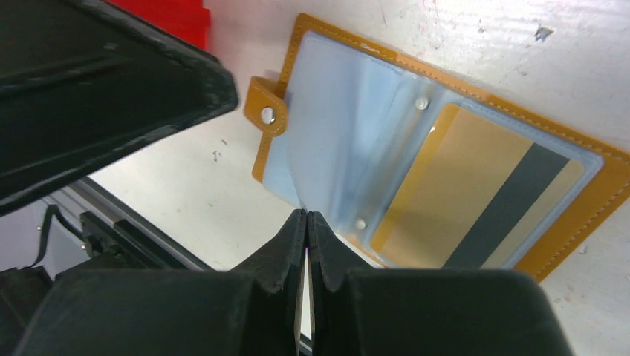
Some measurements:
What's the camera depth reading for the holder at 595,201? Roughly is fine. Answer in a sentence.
The holder at 595,201 has a depth from the camera of 121 mm.

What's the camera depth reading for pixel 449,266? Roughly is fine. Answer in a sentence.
Pixel 449,266 has a depth from the camera of 156 mm.

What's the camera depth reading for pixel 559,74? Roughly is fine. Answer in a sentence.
Pixel 559,74 has a depth from the camera of 118 mm.

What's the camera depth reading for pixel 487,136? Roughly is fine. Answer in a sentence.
Pixel 487,136 has a depth from the camera of 134 mm.

